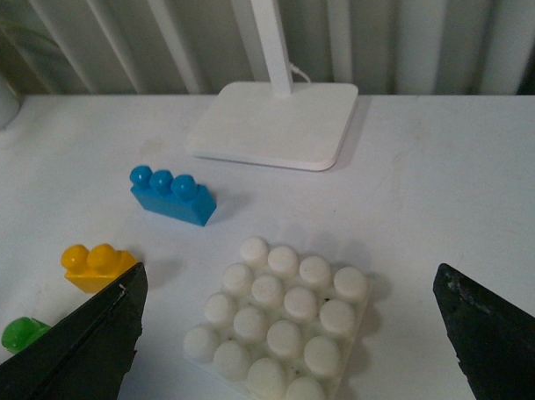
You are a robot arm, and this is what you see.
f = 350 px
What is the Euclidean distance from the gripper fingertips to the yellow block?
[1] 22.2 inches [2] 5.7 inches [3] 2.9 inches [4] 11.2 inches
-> 4
